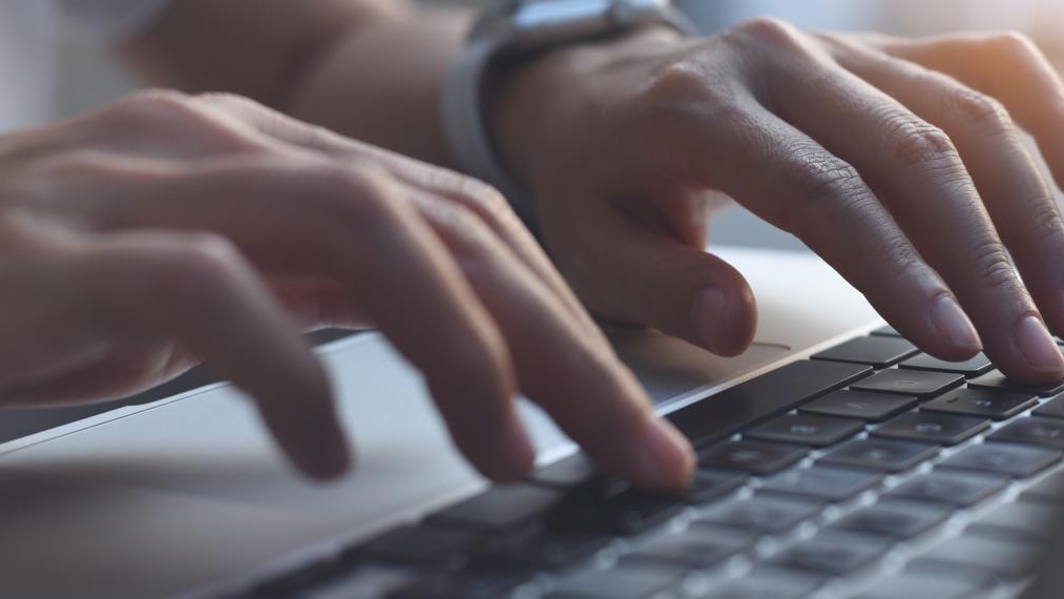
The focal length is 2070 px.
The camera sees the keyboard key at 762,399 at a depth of 19.3 inches.
